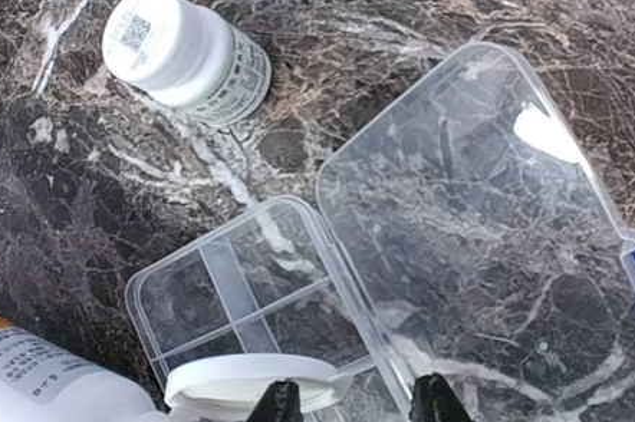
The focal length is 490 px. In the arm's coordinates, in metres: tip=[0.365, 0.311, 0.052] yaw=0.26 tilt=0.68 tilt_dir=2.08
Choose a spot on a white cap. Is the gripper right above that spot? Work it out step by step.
White cap: pixel (247, 376)
Where the gripper would land: (385, 358)
Error right in the picture ≈ -0.020 m
Error up in the picture ≈ 0.005 m (as if seen from straight overhead; perspective puts the point's pixel below the landing spot)
Picture right, in the arm's axes = (cos(yaw), sin(yaw)) = (cos(0.26), sin(0.26)) = (0.966, 0.257)
Picture up, in the arm's axes = (-sin(yaw), cos(yaw)) = (-0.257, 0.966)
Move = error right * picture right + error up * picture up = -0.020 * (0.966, 0.257) + 0.005 * (-0.257, 0.966) = (-0.021, 0.000) m
New position = tip + move = (0.365, 0.311) + (-0.021, 0.000) = (0.344, 0.311) m
Length of the move = sqrt((-0.021)^2 + 0.000^2) = 0.021 m
Lined up (within 0.02 m)? 0.021 >= 0.02, so no
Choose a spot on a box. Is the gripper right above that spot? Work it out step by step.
Box: pixel (247, 292)
Where the gripper would land: (385, 358)
Error right in the picture ≈ -0.042 m
Error up in the picture ≈ 0.018 m
Picture right, in the arm's axes = (cos(yaw), sin(yaw)) = (cos(0.26), sin(0.26)) = (0.966, 0.257)
Picture up, in the arm's axes = (-sin(yaw), cos(yaw)) = (-0.257, 0.966)
Move = error right * picture right + error up * picture up = -0.042 * (0.966, 0.257) + 0.018 * (-0.257, 0.966) = (-0.045, 0.007) m
New position = tip + move = (0.365, 0.311) + (-0.045, 0.007) = (0.320, 0.318) m
Length of the move = sqrt((-0.045)^2 + 0.007^2) = 0.046 m
Lined up (within 0.02 m)? 0.046 >= 0.02, so no
